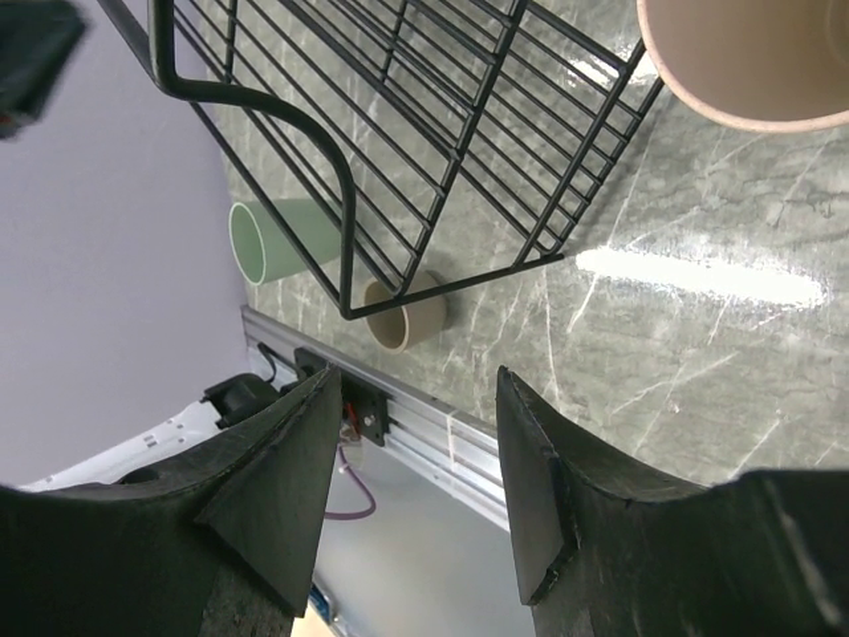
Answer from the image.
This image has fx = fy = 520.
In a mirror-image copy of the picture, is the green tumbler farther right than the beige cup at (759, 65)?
yes
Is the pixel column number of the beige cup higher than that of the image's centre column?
yes
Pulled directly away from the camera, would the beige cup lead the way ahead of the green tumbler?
no
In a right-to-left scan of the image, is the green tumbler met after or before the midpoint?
after
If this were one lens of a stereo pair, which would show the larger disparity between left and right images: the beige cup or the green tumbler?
the beige cup
